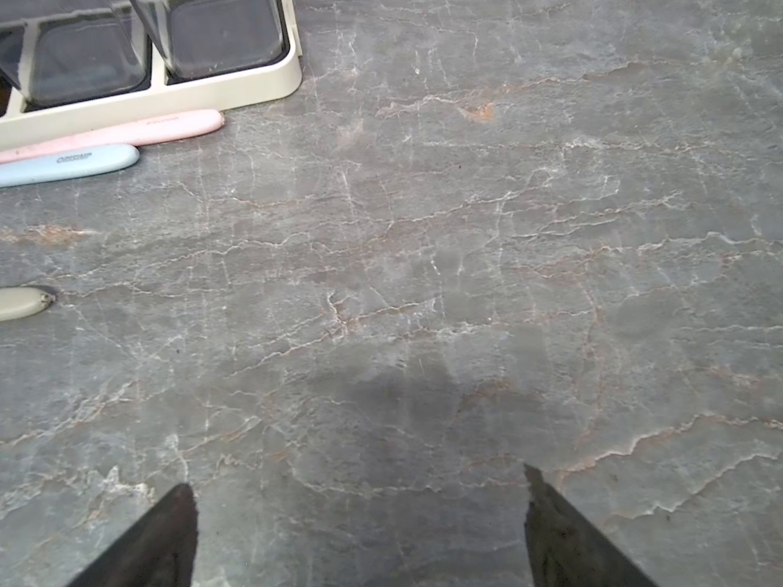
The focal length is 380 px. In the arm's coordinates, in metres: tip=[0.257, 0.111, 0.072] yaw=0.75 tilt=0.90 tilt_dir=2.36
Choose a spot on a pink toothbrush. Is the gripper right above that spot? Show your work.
Pink toothbrush: pixel (137, 135)
Spot straight below the gripper: (366, 499)
Gap right in the image ~ -0.128 m
Gap up in the image ~ 0.168 m
Image right, in the arm's axes = (cos(yaw), sin(yaw)) = (cos(0.75), sin(0.75)) = (0.732, 0.682)
Image up, in the arm's axes = (-sin(yaw), cos(yaw)) = (-0.682, 0.732)
Move = gap right * image right + gap up * image up = -0.128 * (0.732, 0.682) + 0.168 * (-0.682, 0.732) = (-0.208, 0.036) m
Target = tip + move = (0.257, 0.111) + (-0.208, 0.036) = (0.049, 0.147) m
Length of the move = sqrt((-0.208)**2 + 0.036**2) = 0.211 m
Lined up (within 0.02 m)? 0.211 >= 0.02, so no
